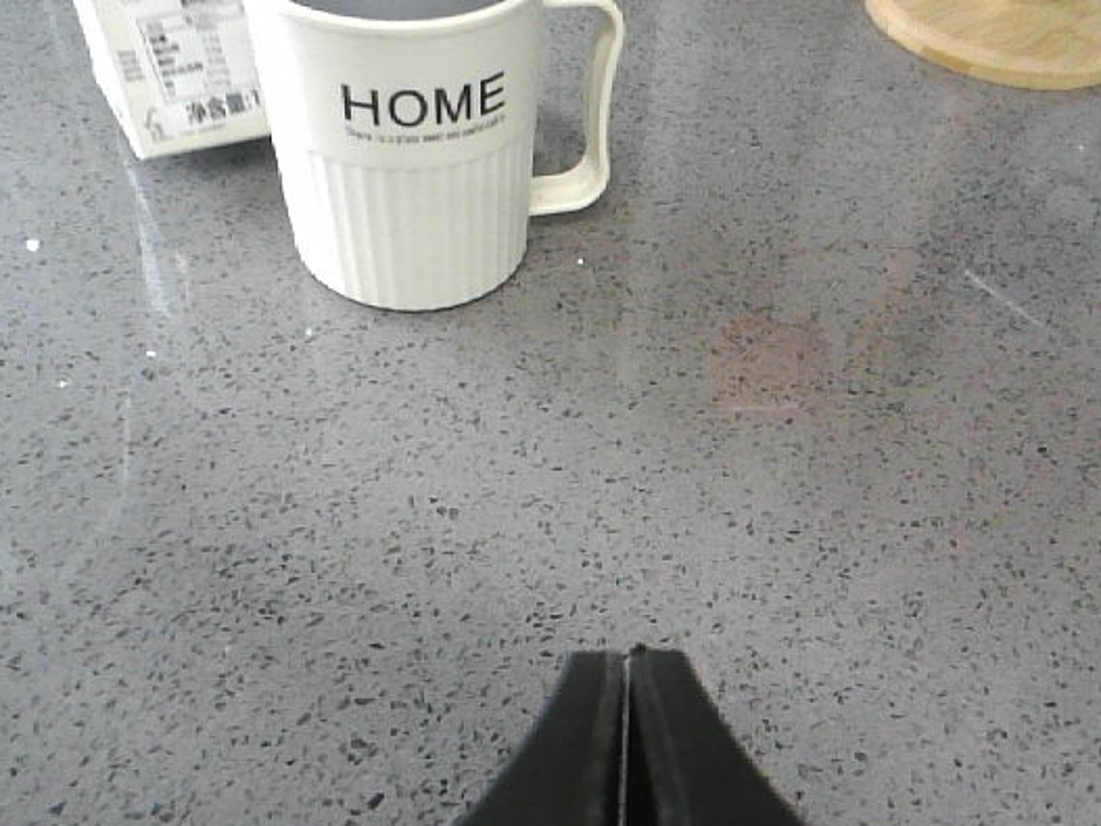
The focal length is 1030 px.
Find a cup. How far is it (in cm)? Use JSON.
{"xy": [400, 103], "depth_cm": 27.3}
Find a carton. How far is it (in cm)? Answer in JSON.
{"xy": [172, 61], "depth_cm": 31.2}
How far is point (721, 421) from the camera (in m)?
0.31
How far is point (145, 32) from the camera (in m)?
0.30
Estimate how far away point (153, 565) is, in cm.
26.0
